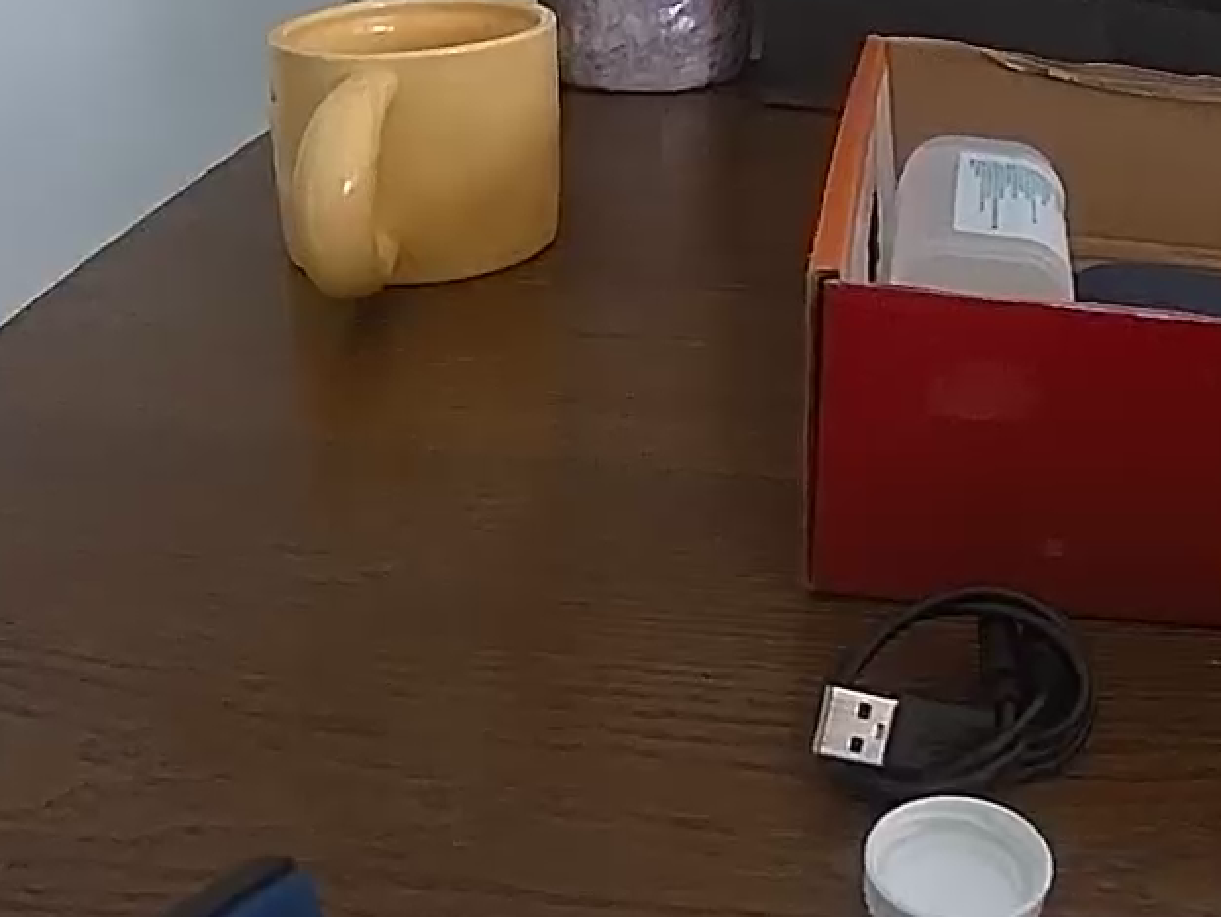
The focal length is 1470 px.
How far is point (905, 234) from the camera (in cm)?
32.7
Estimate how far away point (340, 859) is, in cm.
23.6
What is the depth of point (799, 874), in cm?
23.8
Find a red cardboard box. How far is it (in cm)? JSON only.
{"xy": [1174, 468], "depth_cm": 28.0}
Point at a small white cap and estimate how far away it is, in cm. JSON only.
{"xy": [956, 876], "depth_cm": 22.9}
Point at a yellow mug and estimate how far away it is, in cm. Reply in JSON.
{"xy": [411, 132], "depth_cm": 42.2}
